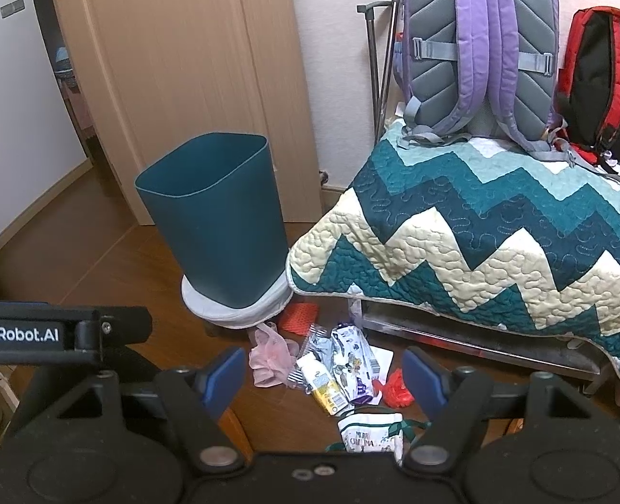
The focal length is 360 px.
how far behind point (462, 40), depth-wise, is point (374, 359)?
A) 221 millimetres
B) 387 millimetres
A)
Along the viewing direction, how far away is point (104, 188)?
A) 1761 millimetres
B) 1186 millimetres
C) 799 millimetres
A)
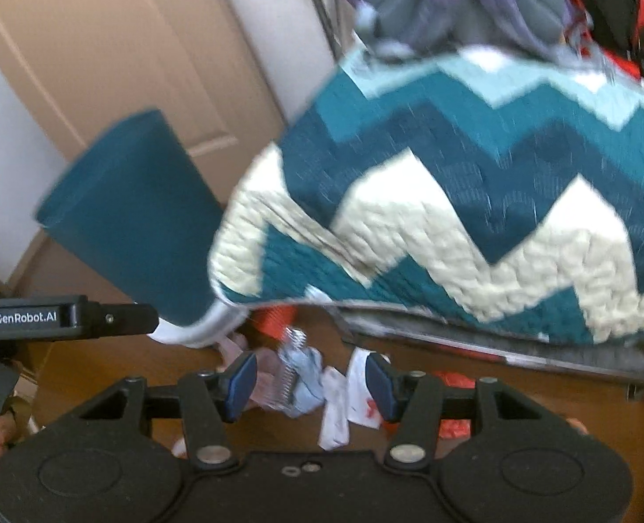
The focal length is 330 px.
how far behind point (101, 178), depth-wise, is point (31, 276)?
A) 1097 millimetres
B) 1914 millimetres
A)
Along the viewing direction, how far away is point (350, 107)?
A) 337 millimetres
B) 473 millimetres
A)
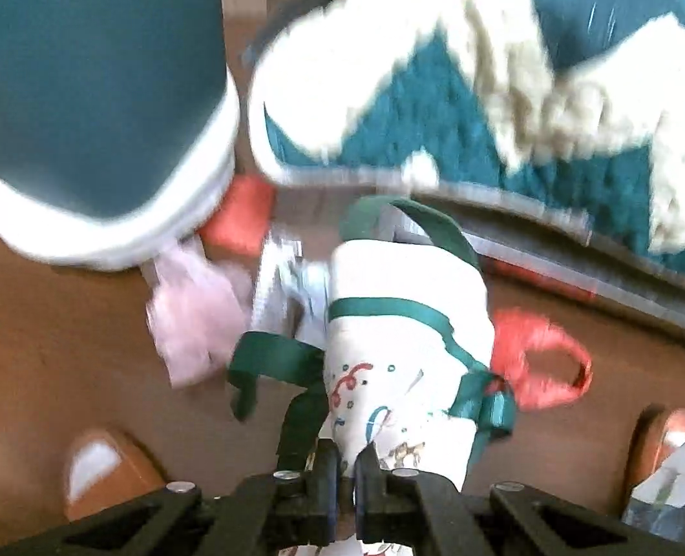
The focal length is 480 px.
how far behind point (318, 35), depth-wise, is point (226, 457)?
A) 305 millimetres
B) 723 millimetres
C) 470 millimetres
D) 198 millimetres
D)
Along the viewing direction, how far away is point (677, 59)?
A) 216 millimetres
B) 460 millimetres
A)
